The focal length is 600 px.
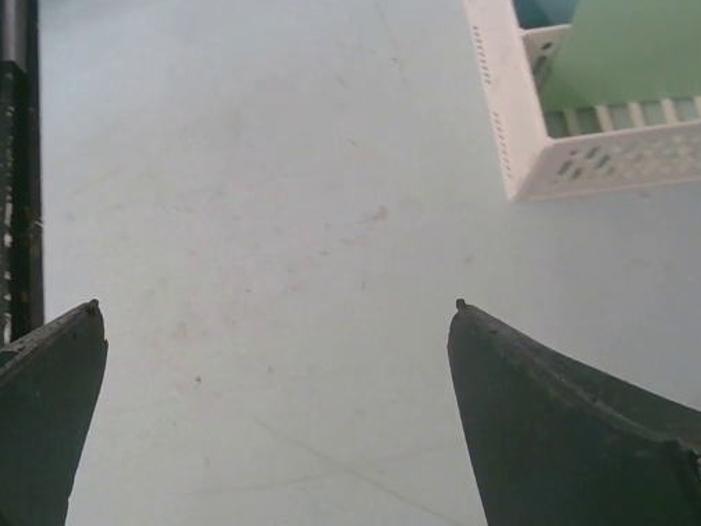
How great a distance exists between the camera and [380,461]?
1.323 feet

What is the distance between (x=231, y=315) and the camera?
0.434m

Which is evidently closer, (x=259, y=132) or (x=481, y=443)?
(x=481, y=443)

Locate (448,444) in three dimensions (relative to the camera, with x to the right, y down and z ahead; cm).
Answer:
(6.3, 11.9, 40.6)

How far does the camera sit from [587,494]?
0.087 meters

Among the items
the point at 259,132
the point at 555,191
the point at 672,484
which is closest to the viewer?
the point at 672,484

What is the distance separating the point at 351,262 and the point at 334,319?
0.044 meters

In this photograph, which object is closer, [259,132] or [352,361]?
[352,361]

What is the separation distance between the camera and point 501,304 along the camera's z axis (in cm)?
43.4

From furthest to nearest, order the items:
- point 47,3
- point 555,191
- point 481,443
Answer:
1. point 47,3
2. point 555,191
3. point 481,443

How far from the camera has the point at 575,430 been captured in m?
0.090

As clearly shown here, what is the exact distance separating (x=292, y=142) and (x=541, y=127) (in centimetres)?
19.1

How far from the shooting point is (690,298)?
43.3cm

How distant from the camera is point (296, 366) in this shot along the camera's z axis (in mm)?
422

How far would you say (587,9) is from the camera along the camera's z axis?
1.209ft

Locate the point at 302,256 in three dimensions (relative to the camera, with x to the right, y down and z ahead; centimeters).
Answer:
(-3.7, -0.5, 44.6)

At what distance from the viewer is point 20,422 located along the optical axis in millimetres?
94

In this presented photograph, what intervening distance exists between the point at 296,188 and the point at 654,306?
0.264 meters

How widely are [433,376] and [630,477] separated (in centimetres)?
34.7

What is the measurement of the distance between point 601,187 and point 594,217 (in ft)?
0.073

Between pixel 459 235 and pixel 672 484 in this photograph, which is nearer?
pixel 672 484

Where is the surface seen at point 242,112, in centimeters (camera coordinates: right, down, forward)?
(-8.9, -12.5, 48.5)

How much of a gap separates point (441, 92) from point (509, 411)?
0.409 meters
